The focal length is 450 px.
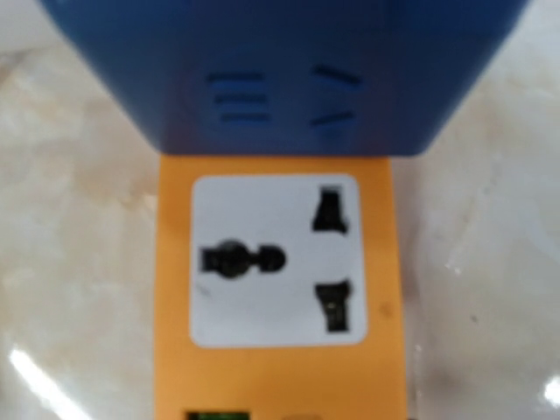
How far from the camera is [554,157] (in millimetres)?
124

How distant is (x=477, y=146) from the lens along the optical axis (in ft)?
0.416

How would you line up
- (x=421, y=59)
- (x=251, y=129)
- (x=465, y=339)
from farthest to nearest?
(x=465, y=339) → (x=251, y=129) → (x=421, y=59)

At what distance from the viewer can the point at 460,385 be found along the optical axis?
0.356ft

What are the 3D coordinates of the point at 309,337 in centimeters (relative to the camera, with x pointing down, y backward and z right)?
(2.4, -8.1, 0.6)

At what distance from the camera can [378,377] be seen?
8.0 cm

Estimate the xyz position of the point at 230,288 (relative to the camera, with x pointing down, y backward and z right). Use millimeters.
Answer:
(15, -84, -9)

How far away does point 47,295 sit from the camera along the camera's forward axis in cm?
12.4

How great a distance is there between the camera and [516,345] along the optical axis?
0.360ft

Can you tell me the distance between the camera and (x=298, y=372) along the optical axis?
0.262 feet

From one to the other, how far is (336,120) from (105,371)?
9.5cm

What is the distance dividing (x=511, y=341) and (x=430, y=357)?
2.3cm

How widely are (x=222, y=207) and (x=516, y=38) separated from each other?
121mm

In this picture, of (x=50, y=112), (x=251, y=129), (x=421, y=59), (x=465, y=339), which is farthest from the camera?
(x=50, y=112)

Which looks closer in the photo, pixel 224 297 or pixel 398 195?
pixel 224 297

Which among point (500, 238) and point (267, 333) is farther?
point (500, 238)

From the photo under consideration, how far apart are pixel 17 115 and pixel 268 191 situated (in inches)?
4.36

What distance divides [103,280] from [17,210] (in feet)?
0.133

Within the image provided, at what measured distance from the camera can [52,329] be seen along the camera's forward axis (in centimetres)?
12.1

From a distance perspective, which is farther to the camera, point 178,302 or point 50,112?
point 50,112

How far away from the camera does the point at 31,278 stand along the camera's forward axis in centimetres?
12.6

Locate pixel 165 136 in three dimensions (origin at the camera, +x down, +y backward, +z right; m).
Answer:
(-0.013, -0.079, -0.020)

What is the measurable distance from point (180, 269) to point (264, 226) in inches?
0.72
